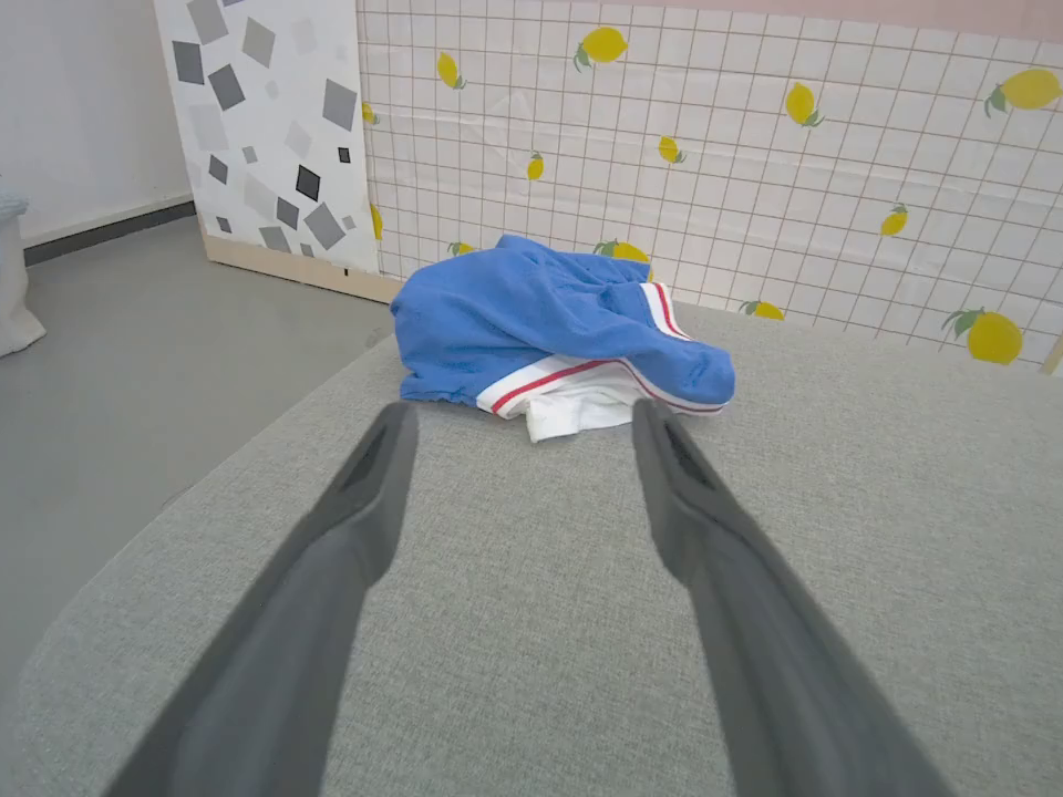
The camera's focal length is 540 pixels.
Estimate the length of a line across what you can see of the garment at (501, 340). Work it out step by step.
Actual span ≈ 19.0 cm
Opposite edges: (401, 356), (673, 314)
Span in pixels = √((673 − 401)² + (356 − 314)²) = 275 px
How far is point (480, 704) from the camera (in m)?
0.201
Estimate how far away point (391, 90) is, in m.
1.039
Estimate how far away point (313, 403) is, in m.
0.372
